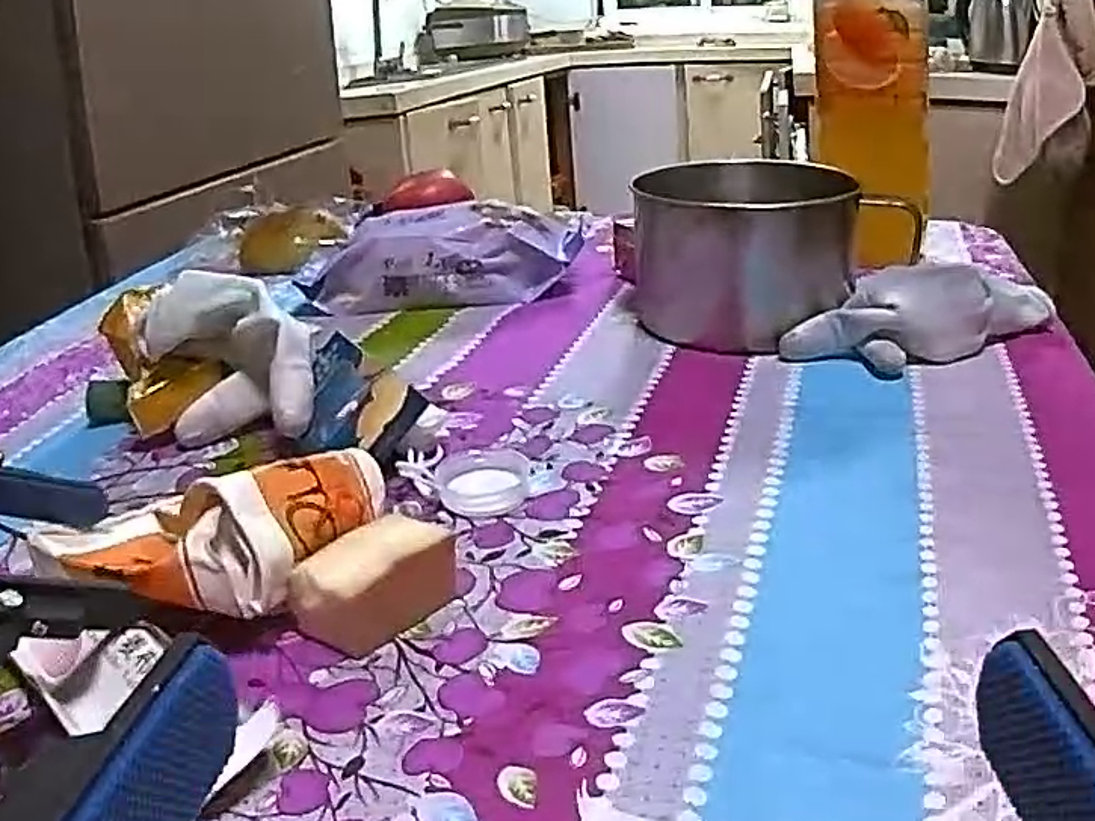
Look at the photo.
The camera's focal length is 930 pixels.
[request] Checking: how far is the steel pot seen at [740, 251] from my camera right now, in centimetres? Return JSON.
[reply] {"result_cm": 50.3}
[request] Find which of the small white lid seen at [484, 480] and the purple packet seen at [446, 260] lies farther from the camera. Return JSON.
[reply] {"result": "purple packet"}
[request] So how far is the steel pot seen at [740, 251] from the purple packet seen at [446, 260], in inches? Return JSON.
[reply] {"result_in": 8.4}
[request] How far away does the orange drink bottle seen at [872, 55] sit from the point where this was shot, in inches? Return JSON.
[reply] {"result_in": 23.8}
